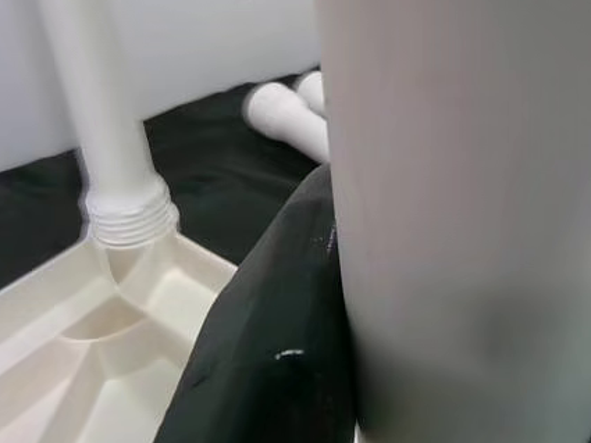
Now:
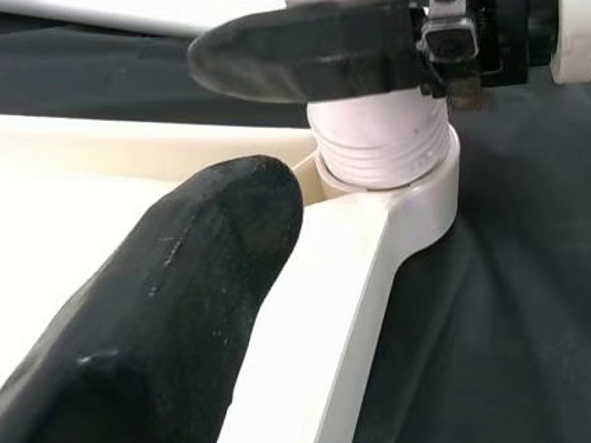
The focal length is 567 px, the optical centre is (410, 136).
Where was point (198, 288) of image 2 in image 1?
on the gripper
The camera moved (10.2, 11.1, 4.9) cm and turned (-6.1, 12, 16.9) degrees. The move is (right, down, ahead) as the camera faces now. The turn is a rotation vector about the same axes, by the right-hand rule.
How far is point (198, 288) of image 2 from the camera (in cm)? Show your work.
Match in image 1: it moves with the camera, so can't triangulate
Estimated depth ~ 6.5 cm
